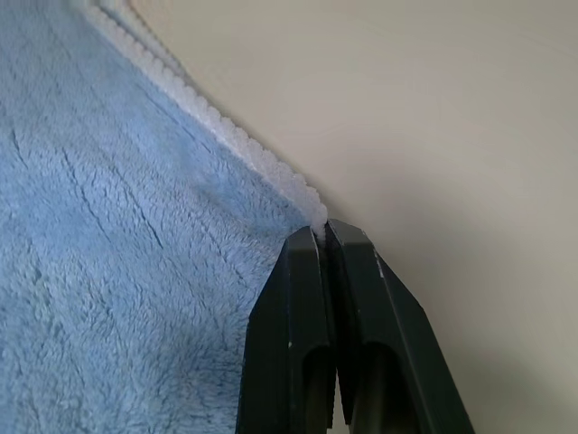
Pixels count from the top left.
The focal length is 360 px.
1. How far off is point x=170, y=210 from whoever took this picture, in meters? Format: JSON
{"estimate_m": 0.100}
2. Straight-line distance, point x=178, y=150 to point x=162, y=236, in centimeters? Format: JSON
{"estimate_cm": 2.8}
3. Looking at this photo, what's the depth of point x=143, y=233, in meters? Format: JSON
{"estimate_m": 0.096}
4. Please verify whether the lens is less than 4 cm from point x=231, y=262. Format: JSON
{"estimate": false}
